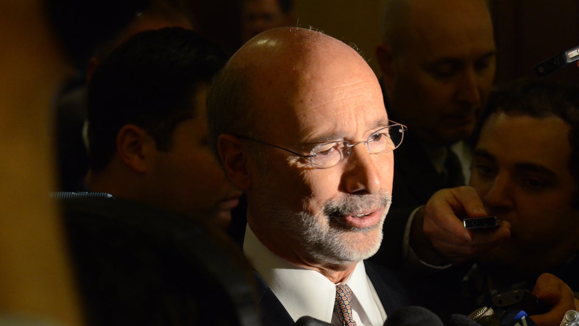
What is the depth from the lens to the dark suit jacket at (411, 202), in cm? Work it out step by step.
Edge pixels: (410, 130), (384, 264)
Real span parallel to the image plane ≈ 17.3 cm
Apparent span = sqrt((410 - 384)^2 + (264 - 130)^2) = 136 px
Focal length ≈ 1520 px
Depth = focal length * real span / apparent span = 1520 * 17.3 / 136 = 193.4 cm
